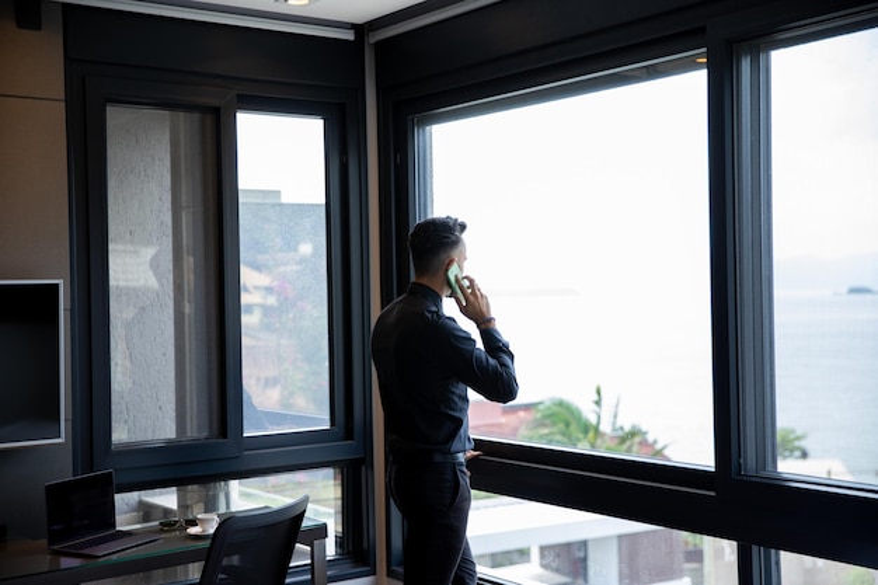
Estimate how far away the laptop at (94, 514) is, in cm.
343.2
